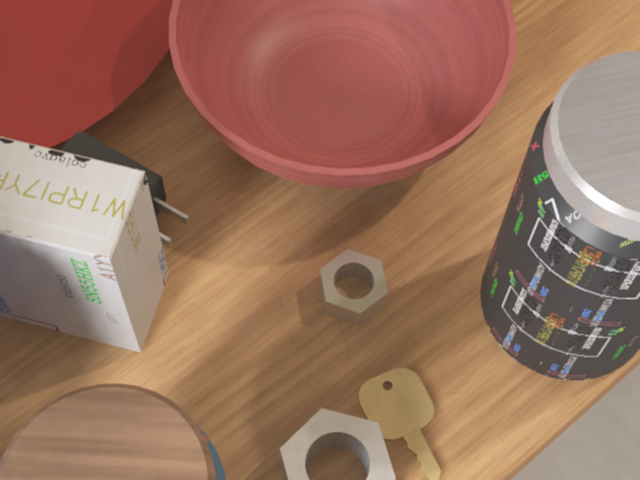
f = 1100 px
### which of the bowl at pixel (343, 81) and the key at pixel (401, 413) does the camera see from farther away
The bowl

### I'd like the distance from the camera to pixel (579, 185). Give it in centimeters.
33.6 cm

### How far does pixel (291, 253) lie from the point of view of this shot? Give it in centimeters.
47.2 cm

